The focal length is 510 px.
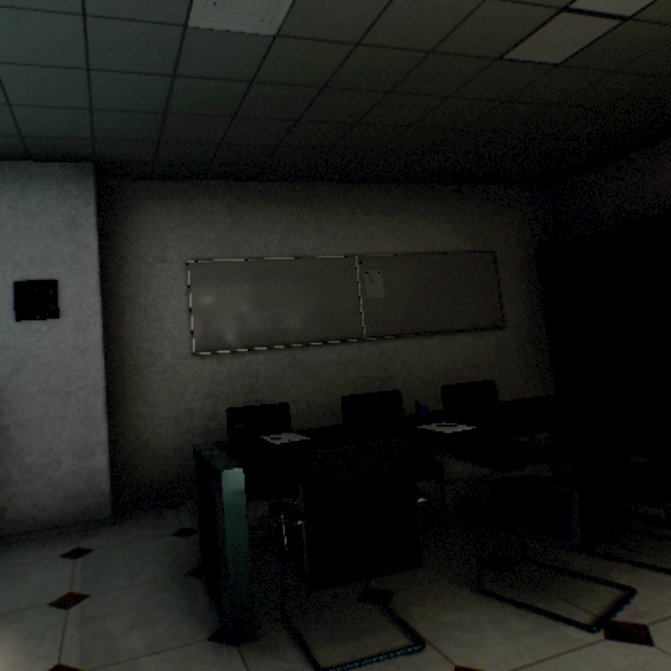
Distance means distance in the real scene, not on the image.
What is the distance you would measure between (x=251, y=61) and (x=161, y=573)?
313cm

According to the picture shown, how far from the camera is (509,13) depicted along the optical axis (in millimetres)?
2842

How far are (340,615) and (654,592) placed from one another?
4.81ft

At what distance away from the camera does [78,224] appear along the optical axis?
13.2 feet

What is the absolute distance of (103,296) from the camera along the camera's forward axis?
446cm

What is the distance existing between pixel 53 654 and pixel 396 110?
12.9 feet

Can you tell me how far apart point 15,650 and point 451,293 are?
16.3 feet

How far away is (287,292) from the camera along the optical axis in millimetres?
5177

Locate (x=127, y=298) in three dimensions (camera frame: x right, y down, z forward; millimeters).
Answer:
(-1927, -352, 4545)

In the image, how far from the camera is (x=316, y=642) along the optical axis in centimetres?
238

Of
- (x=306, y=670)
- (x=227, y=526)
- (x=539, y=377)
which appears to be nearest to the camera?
(x=306, y=670)

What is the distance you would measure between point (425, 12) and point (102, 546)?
399 cm

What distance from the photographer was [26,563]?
3.36m

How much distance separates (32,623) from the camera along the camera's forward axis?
2596 millimetres

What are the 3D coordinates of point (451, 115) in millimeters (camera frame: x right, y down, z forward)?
(907, -1775, 4116)

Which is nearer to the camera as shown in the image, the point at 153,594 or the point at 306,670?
the point at 306,670

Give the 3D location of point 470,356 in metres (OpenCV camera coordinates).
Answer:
(1.48, 0.20, 6.08)

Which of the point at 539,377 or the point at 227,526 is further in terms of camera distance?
the point at 539,377

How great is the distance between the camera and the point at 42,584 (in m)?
3.04

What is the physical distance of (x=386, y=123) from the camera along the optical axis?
13.4 feet

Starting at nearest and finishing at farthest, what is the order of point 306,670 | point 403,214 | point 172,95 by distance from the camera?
point 306,670 → point 172,95 → point 403,214

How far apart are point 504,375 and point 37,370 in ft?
16.0
